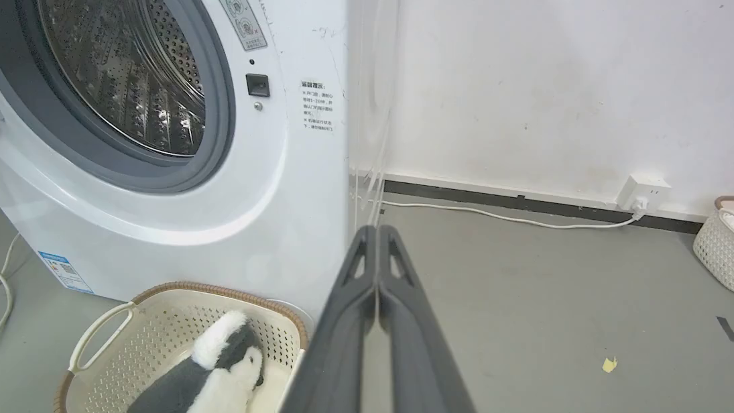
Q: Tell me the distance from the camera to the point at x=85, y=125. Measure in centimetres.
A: 49 cm.
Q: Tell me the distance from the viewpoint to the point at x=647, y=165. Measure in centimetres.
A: 82 cm.
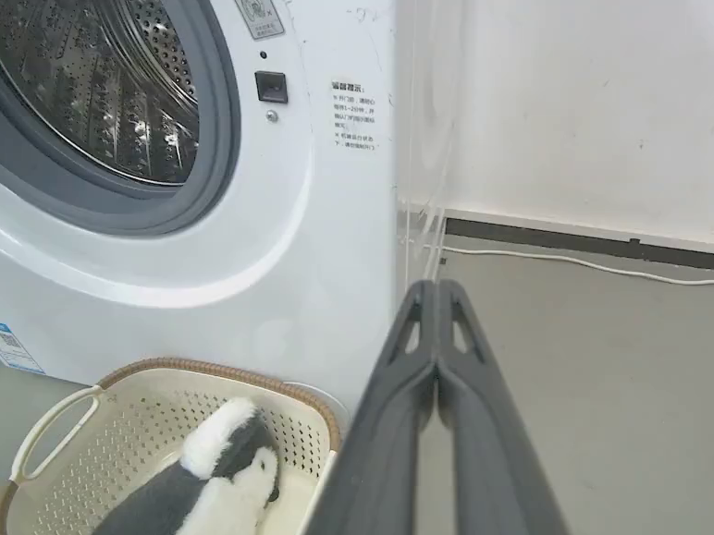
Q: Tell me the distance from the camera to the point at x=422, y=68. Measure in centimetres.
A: 37 cm.
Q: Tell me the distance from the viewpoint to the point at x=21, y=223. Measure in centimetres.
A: 54 cm.
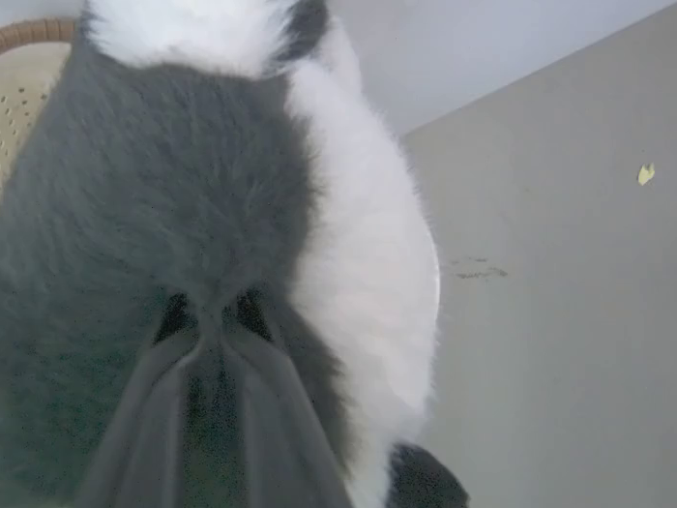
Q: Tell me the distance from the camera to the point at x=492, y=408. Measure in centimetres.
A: 57 cm.
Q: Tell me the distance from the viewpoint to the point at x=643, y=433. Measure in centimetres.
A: 70 cm.
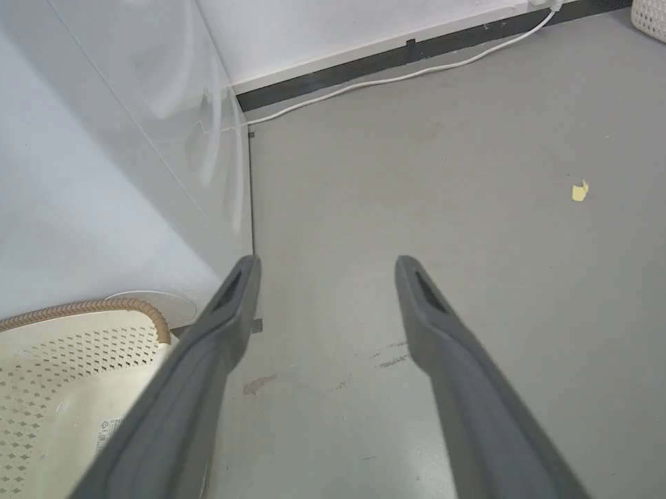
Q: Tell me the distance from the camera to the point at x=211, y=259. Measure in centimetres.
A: 36 cm.
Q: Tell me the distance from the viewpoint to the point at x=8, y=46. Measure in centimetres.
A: 17 cm.
